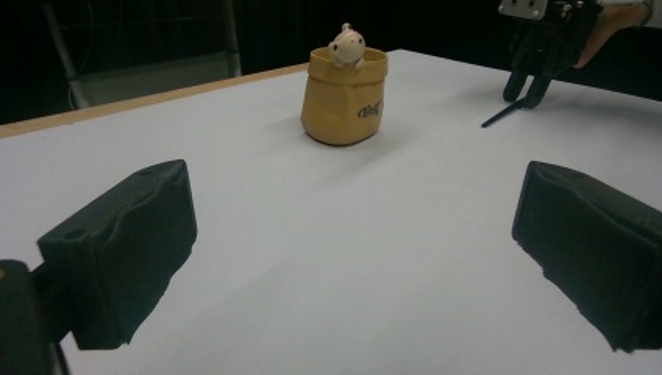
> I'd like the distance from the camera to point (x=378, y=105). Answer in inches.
12.9 in.
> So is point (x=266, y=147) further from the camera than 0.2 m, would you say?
Yes.
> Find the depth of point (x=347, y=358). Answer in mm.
152 mm.
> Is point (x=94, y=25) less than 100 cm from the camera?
No.
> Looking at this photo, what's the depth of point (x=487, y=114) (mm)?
419 mm.
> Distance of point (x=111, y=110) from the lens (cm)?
44.1 cm.
